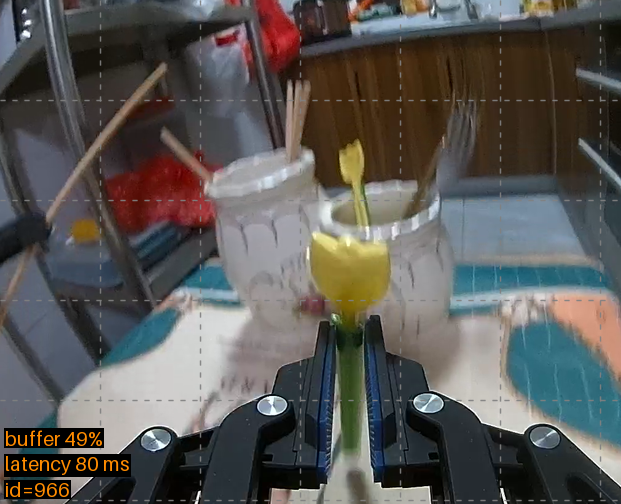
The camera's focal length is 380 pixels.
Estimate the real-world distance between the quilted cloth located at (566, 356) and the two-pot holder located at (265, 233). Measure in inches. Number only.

8.6

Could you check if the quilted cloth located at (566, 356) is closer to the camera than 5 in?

No.

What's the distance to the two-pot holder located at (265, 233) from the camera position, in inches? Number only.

9.7

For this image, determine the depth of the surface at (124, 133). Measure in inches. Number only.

33.0

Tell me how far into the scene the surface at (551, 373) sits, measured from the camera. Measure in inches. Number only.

7.8

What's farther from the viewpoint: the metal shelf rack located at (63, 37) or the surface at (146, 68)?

surface at (146, 68)

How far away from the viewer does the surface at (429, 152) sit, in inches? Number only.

61.9

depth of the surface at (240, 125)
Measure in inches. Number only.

54.6

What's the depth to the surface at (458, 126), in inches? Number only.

8.6

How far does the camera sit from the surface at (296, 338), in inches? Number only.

11.6

